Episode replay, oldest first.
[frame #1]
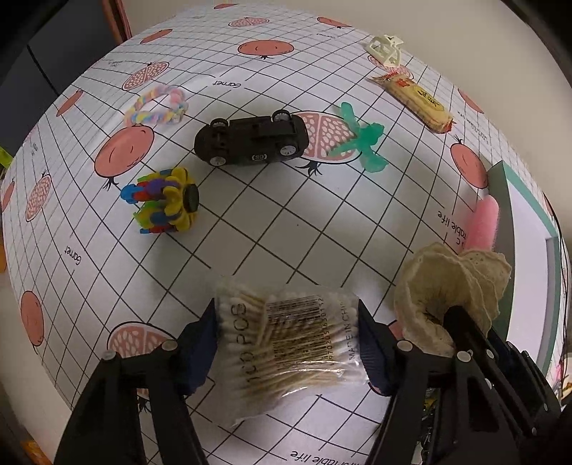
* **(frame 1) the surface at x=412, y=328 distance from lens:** 97 millimeters
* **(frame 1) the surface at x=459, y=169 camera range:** 168 millimeters
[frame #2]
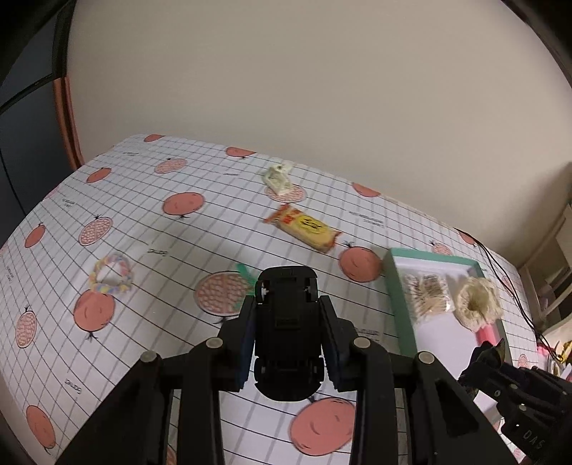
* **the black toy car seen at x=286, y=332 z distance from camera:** 102 millimeters
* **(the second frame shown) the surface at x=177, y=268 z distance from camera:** 249 millimeters
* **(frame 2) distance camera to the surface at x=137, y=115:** 551 millimeters
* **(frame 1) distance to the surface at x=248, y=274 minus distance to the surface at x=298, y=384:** 41 millimeters
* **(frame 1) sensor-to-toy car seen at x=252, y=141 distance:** 126 millimeters
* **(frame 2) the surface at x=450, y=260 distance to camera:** 306 millimeters
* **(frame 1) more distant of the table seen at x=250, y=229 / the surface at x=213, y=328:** The table seen at x=250, y=229
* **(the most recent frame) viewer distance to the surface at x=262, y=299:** 116 millimeters
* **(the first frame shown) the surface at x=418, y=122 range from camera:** 179 millimeters
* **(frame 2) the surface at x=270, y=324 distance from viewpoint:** 105 millimeters
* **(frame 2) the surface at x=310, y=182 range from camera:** 420 millimeters
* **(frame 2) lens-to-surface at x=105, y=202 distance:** 306 millimeters
